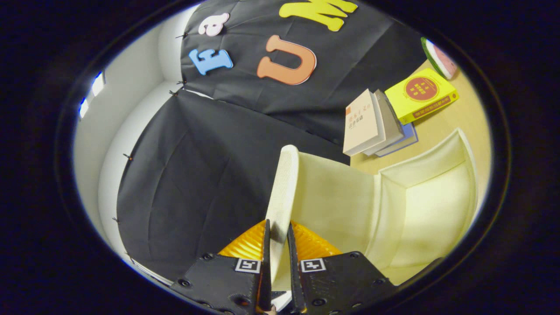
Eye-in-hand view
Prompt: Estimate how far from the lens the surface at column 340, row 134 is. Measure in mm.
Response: 909

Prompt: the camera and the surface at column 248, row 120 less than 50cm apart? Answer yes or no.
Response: No

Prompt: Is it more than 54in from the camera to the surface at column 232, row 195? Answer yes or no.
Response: No

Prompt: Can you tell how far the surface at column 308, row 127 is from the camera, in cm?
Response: 96.0

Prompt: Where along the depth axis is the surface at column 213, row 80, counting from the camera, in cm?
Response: 83.0

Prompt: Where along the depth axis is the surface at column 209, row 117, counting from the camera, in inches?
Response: 36.7

